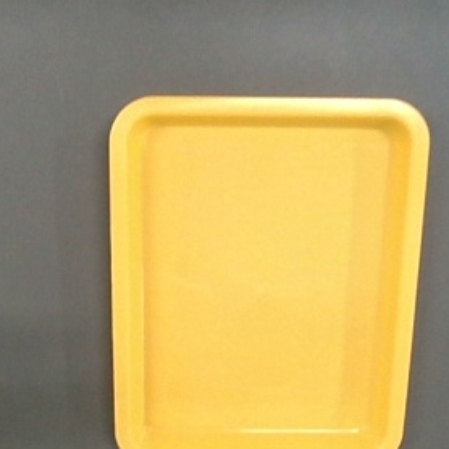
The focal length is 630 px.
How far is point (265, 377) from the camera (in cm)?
59.1
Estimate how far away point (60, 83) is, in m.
0.54
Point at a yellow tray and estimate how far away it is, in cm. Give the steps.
Position in the image: (267, 288)
Edge pixels: (111, 281), (416, 286)
Apparent size = √((416 − 111)² + (286 − 281)²) = 305 px
Physical size ≈ 26.6 cm
Depth = focal length × physical size ÷ apparent size = 630 × 26.6 ÷ 305 = 54.9 cm
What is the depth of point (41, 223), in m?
0.56
